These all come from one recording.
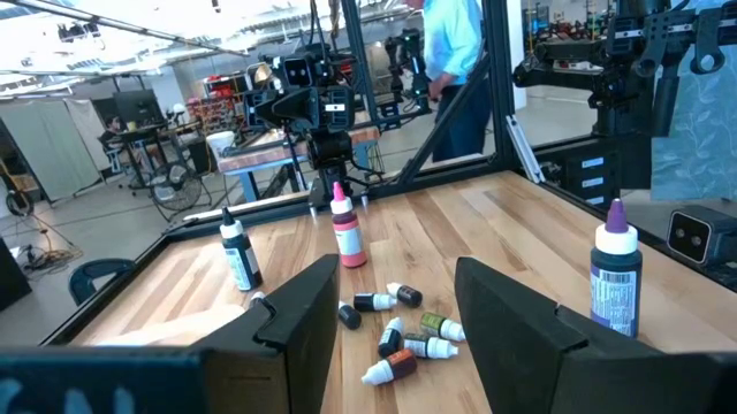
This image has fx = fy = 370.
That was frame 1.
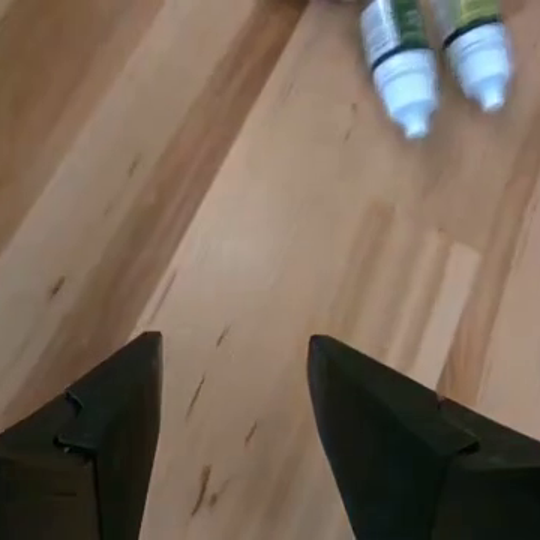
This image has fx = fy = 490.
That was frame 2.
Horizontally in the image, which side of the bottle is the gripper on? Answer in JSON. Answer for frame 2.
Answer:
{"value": "left"}
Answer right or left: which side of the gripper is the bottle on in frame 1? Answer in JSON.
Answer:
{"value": "right"}
